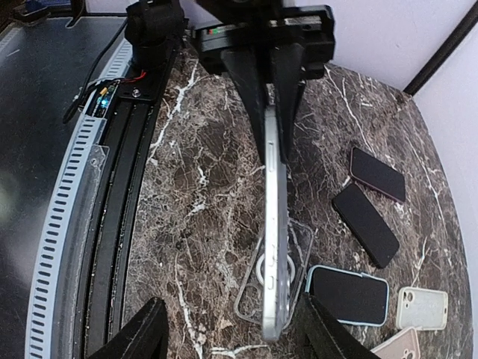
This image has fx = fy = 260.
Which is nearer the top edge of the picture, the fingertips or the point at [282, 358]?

the fingertips

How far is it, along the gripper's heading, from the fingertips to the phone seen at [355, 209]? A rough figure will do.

27 cm

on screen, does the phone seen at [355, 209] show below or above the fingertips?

above

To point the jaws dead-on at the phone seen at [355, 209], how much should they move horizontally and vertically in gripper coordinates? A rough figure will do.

right by 20 cm, then down by 12 cm

